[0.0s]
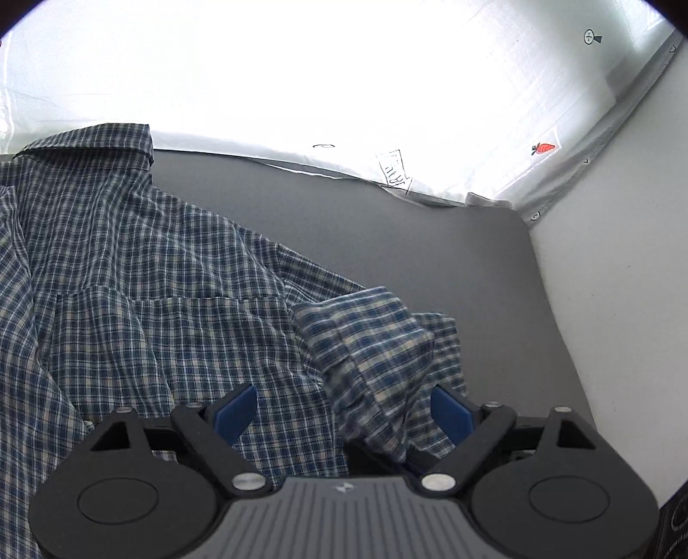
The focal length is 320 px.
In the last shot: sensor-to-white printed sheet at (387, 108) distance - 12.8 inches
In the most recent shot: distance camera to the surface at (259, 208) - 13.5 inches
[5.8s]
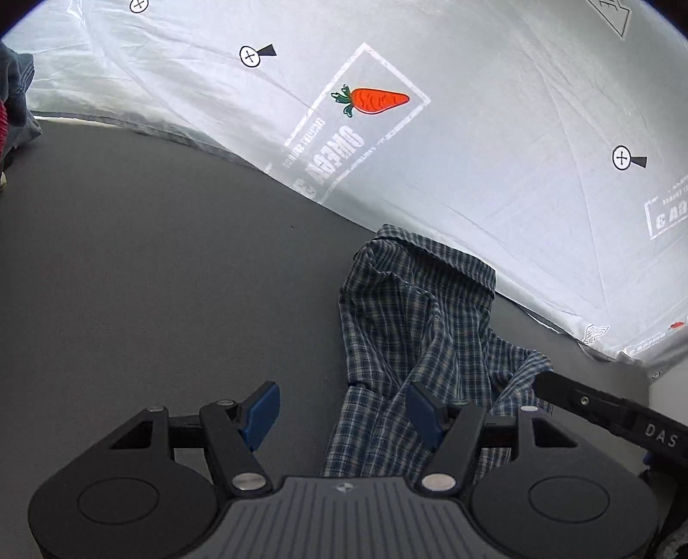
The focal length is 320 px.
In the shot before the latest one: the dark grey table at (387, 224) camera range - 17.4 inches
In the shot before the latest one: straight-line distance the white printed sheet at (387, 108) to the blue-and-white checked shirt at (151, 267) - 12.2 inches
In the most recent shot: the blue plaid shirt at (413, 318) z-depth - 11.4 inches
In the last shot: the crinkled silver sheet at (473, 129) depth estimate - 10.0 inches
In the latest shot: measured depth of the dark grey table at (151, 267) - 9.3 inches
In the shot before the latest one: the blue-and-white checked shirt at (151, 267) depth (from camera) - 9.4 inches
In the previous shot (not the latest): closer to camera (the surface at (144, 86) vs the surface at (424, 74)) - the surface at (144, 86)
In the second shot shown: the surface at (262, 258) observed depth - 11.7 inches
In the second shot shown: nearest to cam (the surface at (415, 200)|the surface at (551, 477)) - the surface at (551, 477)
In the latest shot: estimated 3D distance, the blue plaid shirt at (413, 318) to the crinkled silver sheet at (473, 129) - 7.6 inches
